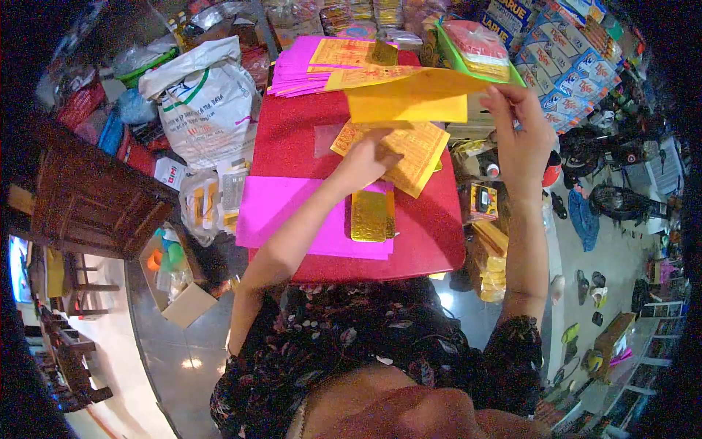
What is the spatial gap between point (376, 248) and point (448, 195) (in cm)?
19.0

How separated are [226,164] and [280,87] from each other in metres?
0.534

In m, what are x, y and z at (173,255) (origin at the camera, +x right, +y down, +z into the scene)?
(-0.895, 0.146, 0.846)

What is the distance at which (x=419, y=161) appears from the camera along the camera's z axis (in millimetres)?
433

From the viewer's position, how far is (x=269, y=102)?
46.2 centimetres

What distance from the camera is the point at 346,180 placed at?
0.354 m

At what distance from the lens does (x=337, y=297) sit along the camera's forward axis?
31.7 cm

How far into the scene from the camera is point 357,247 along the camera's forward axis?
0.395 meters

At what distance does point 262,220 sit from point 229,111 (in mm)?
553

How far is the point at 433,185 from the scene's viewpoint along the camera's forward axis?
1.431 feet

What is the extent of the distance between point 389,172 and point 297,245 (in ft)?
0.745

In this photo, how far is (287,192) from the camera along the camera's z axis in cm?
43.5

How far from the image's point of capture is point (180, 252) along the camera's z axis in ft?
2.794

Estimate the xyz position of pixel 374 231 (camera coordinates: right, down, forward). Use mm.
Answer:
(37, 10, 405)

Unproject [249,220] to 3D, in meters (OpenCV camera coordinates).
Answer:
(-0.210, -0.012, 0.421)

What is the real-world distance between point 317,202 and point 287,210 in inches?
4.49

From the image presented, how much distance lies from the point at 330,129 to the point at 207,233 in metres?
0.746

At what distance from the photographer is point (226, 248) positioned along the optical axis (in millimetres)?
877
